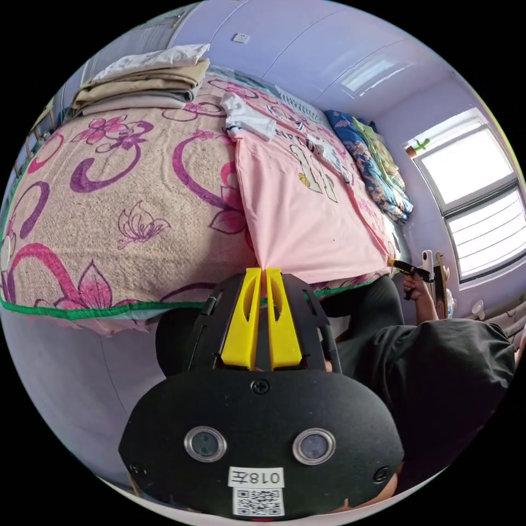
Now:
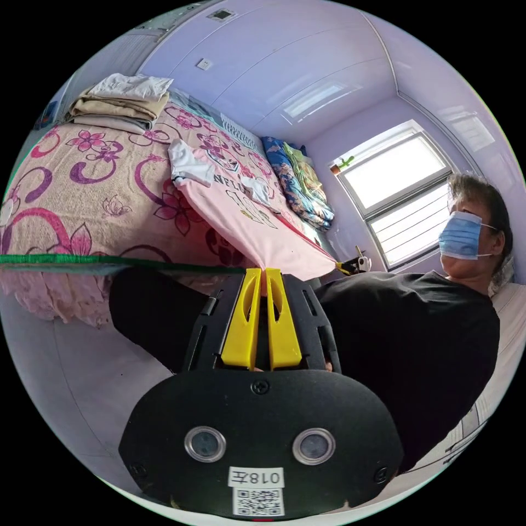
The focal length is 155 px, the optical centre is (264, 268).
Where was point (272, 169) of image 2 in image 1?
[345, 147]
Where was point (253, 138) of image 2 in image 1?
[317, 112]
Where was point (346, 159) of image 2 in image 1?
[421, 141]
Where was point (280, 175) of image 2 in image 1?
[356, 155]
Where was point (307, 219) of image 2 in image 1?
[386, 211]
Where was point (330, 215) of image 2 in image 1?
[410, 207]
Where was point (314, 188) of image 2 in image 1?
[393, 173]
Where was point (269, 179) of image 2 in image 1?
[345, 160]
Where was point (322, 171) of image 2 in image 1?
[397, 153]
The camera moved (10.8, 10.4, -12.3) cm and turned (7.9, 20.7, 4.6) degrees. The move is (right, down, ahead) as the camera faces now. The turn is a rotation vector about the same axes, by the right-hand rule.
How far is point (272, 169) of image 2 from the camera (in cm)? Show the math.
In image 1: (345, 147)
Lens distortion: too large to triangulate
Depth ≈ 130.6 cm
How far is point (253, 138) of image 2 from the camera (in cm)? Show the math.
In image 1: (317, 112)
Lens distortion: too large to triangulate
Depth ≈ 138.7 cm
